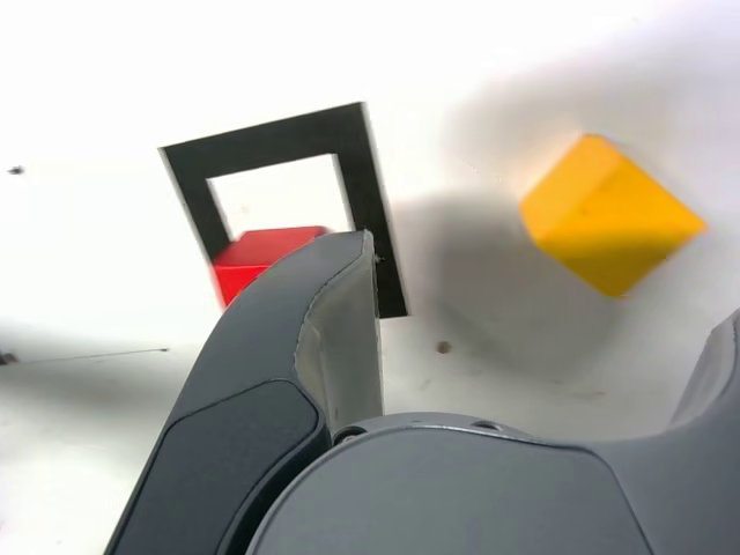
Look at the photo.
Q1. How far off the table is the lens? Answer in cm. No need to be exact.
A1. Roughly 19 cm.

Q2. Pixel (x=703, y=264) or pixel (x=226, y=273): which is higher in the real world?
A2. Pixel (x=226, y=273).

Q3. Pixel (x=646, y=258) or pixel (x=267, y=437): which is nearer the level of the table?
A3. Pixel (x=646, y=258).

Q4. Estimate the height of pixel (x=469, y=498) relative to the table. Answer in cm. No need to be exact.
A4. Roughly 16 cm.

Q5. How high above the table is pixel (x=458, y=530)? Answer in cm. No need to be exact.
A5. Roughly 16 cm.

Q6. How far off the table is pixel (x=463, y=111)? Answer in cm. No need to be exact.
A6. Roughly 0 cm.

